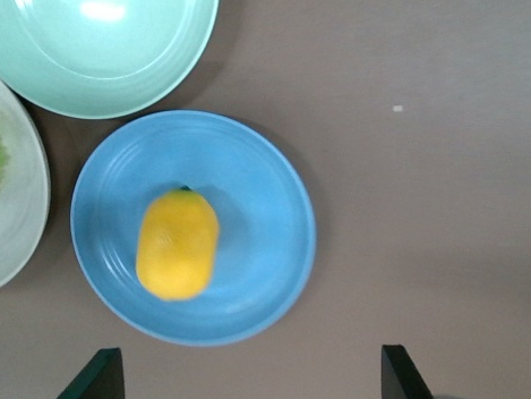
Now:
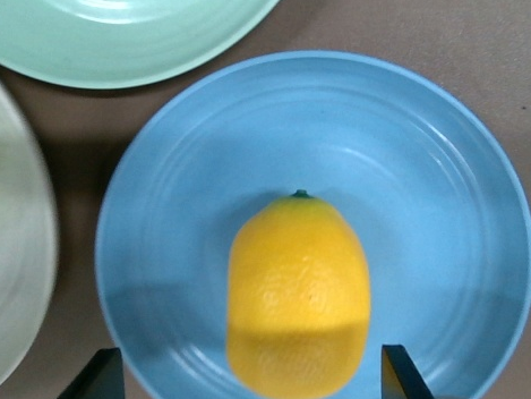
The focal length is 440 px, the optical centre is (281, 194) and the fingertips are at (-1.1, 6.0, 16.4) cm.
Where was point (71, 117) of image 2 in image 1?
[63, 128]
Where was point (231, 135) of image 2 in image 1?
[154, 149]
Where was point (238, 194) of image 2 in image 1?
[157, 182]
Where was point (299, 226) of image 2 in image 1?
[178, 205]
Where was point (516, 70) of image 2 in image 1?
[320, 128]
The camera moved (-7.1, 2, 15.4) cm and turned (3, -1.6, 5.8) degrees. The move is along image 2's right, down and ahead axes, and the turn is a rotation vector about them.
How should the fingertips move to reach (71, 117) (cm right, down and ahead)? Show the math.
Match in image 1: (63, 128)
Lens distortion: small
With the camera's turn undone = (63, 128) rotated by (-3, 1.6, -5.8) degrees = (75, 173)
Parallax in y = 173 − 117 = 56 px
Pixels from centre = 173 − 194 = -21 px
Depth = (focal length × move down − pixels from centre × move ahead) / parallax = (440 × 2 − (-21) × 15.4) / 56 = (880 − (-323.4)) / 56 = 1203.4 / 56 = 21.5 cm
Right of the camera = (x − centre x) × depth / focal length = (71 − 281) × 21.5 / 440 = -10.3 cm
Down from the camera = (y − centre y) × depth / focal length = (117 − 194) × 21.5 / 440 = -3.8 cm
From the fingertips = (right, down, depth) − fingertips = (-10.3, -3.8, 21.5) − (-1.1, 6.0, 16.4) = (-9.2, -9.8, 5.1) cm
Would the fingertips close on that exact spot? no
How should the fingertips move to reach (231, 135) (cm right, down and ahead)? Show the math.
Match in image 1: (154, 149)
Lens distortion: small
With the camera's turn undone = (154, 149) rotated by (-3, 1.6, -5.8) degrees = (165, 185)
Parallax in x = 165 − 231 = -66 px
Pixels from centre = 165 − 281 = -116 px
Depth = (focal length × move right − pixels from centre × move ahead) / parallax = (440 × (-7.1) − (-116) × 15.4) / (-66) = (-3124 − (-1786.4)) / (-66) = -1337.6 / (-66) = 20.3 cm
Right of the camera = (x − centre x) × depth / focal length = (231 − 281) × 20.3 / 440 = -2.3 cm
Down from the camera = (y − centre y) × depth / focal length = (135 − 194) × 20.3 / 440 = -2.7 cm
From the fingertips = (right, down, depth) − fingertips = (-2.3, -2.7, 20.3) − (-1.1, 6.0, 16.4) = (-1.2, -8.7, 3.9) cm
Would the fingertips close on that exact spot? no
